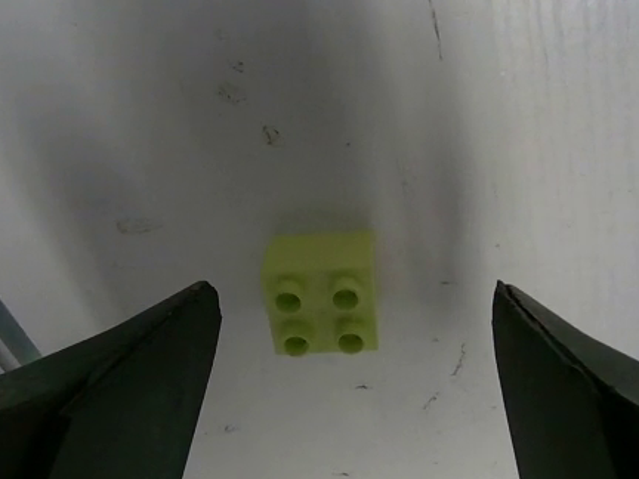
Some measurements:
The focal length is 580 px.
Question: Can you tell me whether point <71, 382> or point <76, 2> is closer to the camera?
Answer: point <71, 382>

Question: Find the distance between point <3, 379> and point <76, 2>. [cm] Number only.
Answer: 9.8

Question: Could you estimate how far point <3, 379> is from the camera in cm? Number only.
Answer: 9.2

